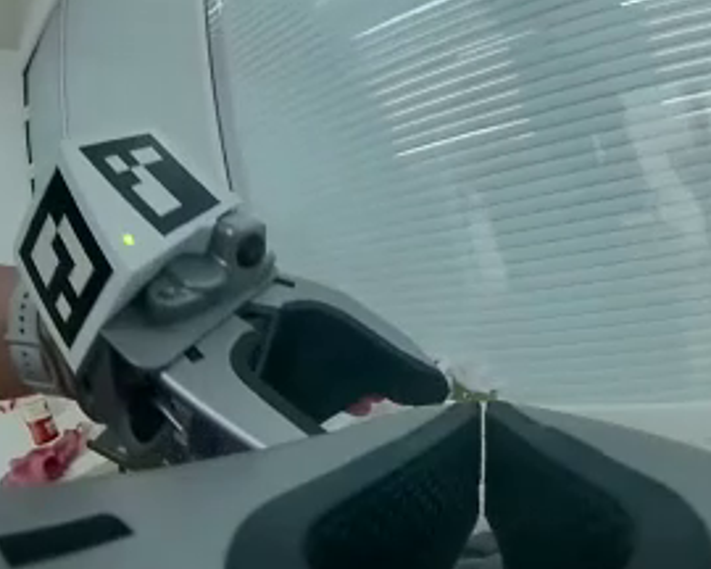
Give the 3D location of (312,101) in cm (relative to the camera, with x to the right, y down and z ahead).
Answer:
(-9.1, -32.3, 68.5)

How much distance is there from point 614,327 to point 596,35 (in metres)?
0.418

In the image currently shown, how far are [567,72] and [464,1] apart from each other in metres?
0.193

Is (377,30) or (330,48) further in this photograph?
(330,48)

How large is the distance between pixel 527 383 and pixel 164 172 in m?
0.596

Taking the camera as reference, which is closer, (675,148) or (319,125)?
(675,148)

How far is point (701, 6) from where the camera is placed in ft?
0.932

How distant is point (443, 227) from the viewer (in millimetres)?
605

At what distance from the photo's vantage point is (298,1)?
0.643 metres

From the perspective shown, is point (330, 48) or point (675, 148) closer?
point (675, 148)

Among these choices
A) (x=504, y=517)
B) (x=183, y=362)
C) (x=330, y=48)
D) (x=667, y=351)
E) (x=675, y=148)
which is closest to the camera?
(x=504, y=517)

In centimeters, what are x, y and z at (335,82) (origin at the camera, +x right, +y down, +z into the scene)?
(-4.8, -34.2, 64.4)

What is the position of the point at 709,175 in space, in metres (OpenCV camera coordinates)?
(0.435, -0.122, 0.353)

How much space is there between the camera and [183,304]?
0.539 feet

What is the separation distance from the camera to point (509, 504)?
95mm

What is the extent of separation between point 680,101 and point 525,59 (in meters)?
0.221

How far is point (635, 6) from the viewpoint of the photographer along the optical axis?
33.6cm

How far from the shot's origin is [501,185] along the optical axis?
1.732 ft

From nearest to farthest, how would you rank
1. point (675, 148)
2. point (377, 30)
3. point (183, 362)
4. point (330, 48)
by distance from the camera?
point (183, 362) → point (675, 148) → point (377, 30) → point (330, 48)

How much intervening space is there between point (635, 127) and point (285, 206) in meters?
0.636

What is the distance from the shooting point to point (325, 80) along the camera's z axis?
65.6 cm

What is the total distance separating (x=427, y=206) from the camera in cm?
61.0

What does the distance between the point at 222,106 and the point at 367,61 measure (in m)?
0.387
